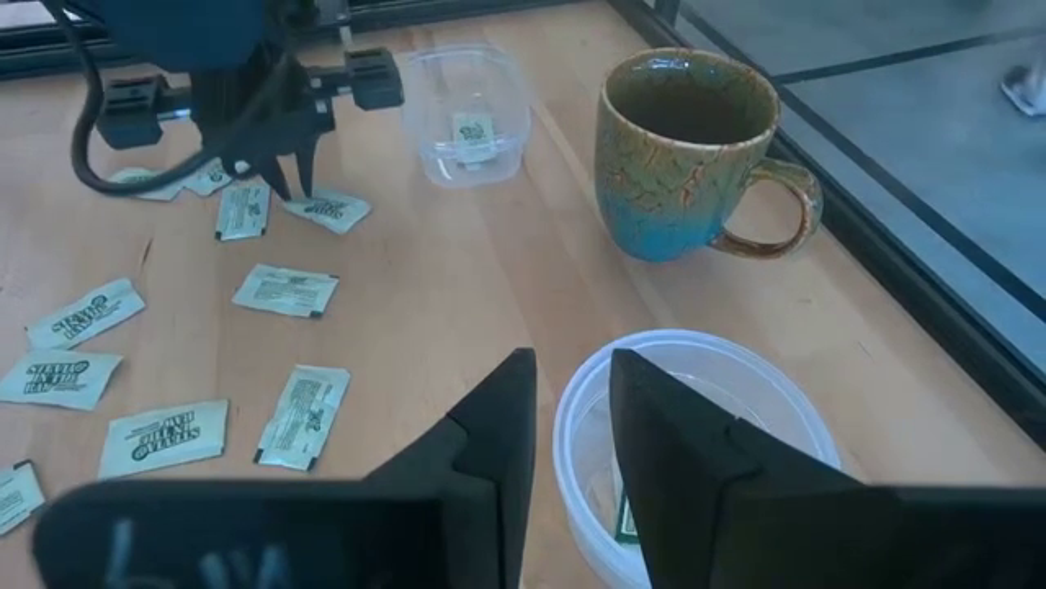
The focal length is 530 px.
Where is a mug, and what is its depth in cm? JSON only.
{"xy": [688, 103], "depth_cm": 34.1}
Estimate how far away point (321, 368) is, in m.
0.318
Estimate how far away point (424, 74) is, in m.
0.495
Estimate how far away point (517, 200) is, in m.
0.412
